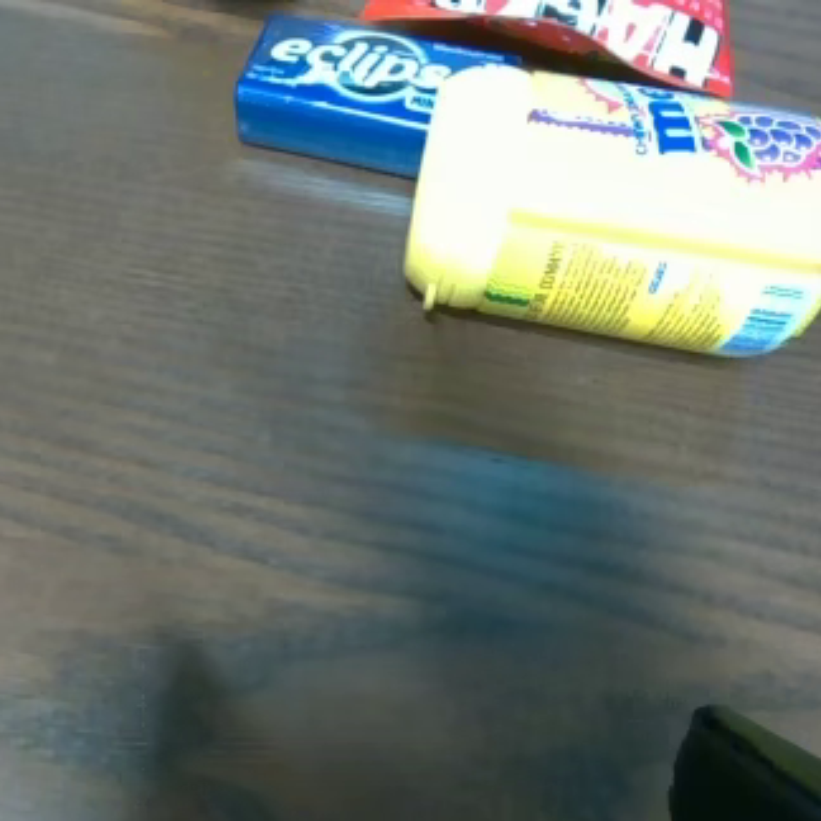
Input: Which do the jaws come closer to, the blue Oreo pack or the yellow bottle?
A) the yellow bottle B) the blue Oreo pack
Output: A
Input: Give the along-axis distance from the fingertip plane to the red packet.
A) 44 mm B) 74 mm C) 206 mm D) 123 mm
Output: C
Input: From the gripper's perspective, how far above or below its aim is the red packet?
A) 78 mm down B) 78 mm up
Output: B
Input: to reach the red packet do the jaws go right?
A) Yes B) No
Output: A
